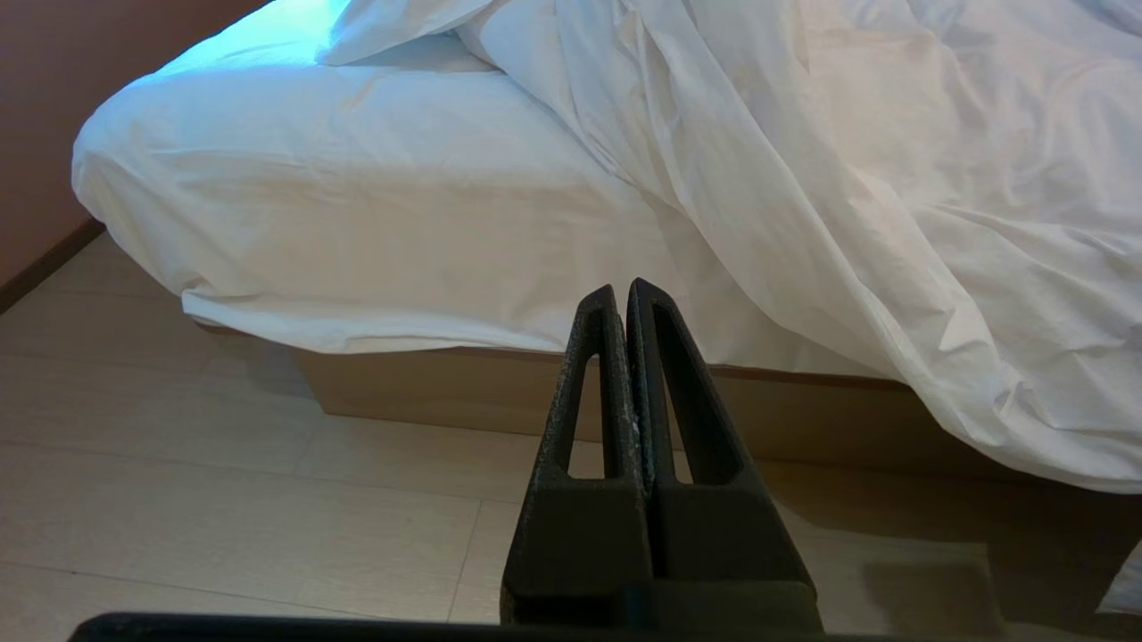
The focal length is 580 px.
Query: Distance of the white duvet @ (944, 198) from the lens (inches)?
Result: It's roughly 20.7 inches from the lens.
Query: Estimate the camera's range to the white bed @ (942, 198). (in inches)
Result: Maybe 20.7 inches.
